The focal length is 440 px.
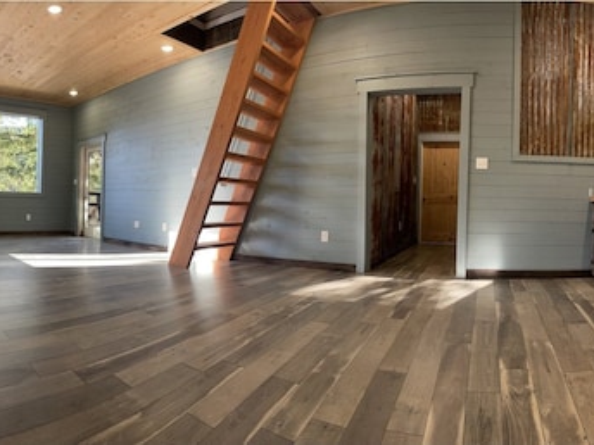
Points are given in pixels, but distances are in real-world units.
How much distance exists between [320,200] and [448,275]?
1.60 meters

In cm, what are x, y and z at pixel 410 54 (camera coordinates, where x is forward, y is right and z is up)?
(446, 118, 173)

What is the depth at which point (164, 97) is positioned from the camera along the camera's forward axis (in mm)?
6845

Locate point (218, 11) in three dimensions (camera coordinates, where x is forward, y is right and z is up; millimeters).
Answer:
(5792, -996, 2748)

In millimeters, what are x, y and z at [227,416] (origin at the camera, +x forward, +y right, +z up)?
(1419, -217, -620)

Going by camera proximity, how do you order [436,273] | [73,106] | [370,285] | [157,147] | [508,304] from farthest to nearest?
[73,106]
[157,147]
[436,273]
[370,285]
[508,304]

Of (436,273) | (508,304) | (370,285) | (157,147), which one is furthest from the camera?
(157,147)

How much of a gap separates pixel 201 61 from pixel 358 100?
8.79ft

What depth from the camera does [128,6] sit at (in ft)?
15.7

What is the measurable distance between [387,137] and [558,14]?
7.25 ft

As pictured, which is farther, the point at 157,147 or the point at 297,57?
the point at 157,147

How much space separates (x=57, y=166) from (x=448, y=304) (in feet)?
29.8

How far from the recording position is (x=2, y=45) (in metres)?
6.10

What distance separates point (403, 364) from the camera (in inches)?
73.4

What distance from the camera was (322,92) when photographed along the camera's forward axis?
4.91 m

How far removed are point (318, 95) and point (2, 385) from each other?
407cm

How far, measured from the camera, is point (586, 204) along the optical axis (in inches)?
167

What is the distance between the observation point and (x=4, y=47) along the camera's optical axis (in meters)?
6.16

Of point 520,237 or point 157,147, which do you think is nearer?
point 520,237

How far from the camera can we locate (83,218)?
9.45 metres

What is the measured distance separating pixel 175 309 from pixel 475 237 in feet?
9.84

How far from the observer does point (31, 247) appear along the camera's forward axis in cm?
679

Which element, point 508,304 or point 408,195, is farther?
point 408,195
